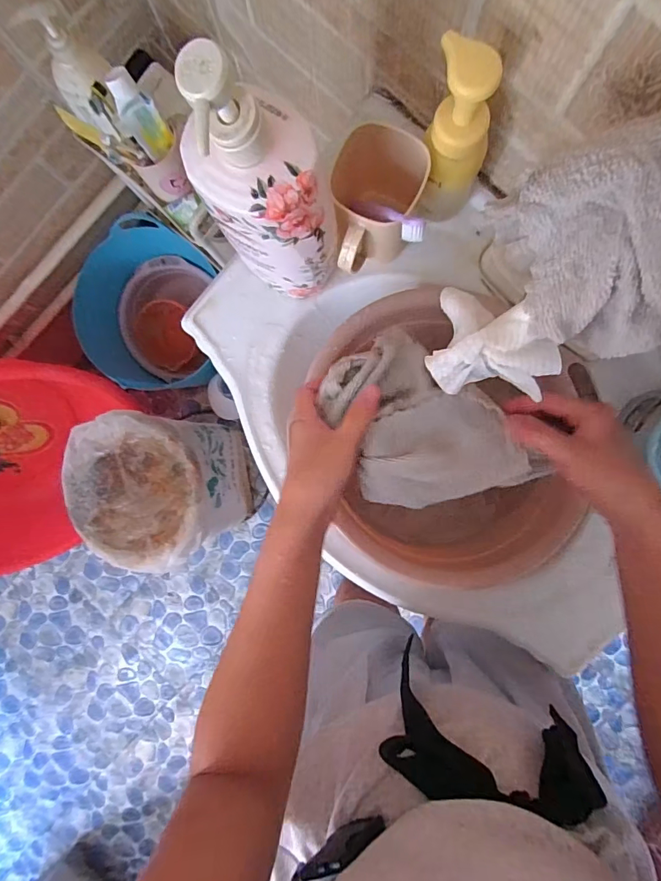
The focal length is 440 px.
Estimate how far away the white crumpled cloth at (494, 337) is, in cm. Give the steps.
Opposite edges: (426, 359), (561, 359)
Actual span ≈ 8.1 cm
Span in pixels = 561 − 426 = 135 px
Distance from the camera = focal length × actual span ÷ span in pixels = 440 × 8.1 ÷ 135 = 26.4 cm
